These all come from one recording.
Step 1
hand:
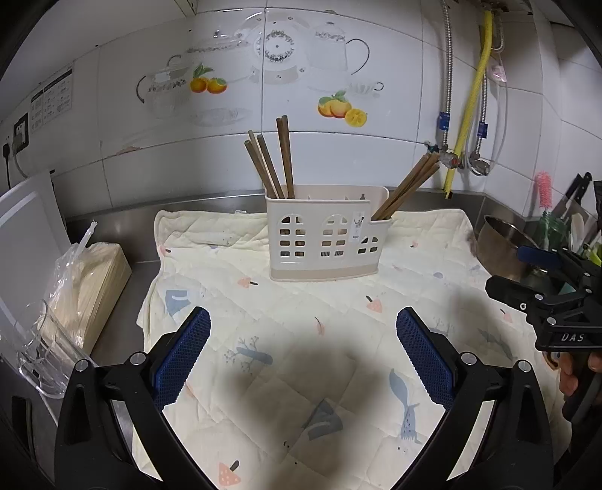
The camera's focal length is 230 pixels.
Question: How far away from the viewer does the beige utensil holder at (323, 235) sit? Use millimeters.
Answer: roughly 335 mm

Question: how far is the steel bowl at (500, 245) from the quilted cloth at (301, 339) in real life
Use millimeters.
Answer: roughly 434 mm

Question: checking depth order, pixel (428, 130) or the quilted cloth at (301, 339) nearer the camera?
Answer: the quilted cloth at (301, 339)

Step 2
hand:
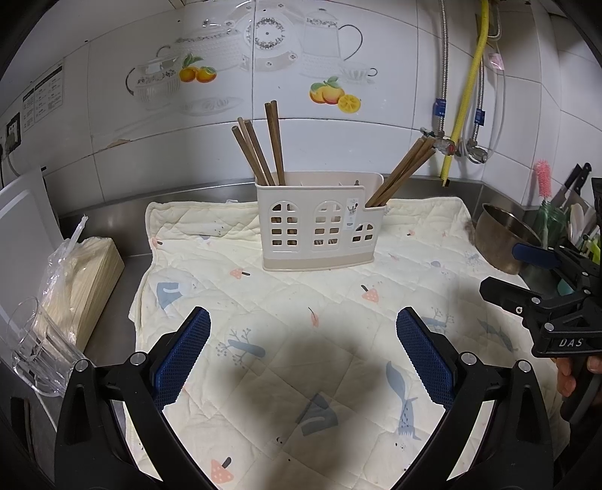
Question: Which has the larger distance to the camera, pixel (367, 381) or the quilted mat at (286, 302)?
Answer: the quilted mat at (286, 302)

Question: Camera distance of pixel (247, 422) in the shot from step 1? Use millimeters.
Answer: roughly 180 mm

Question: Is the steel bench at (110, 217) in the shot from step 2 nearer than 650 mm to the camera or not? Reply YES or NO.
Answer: YES

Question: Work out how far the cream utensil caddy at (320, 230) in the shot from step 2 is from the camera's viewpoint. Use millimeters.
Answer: roughly 333 mm

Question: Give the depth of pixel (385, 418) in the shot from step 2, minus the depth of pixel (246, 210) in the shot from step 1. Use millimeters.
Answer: -227 mm

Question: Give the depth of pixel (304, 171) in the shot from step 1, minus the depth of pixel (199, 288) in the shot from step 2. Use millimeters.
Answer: 105 mm

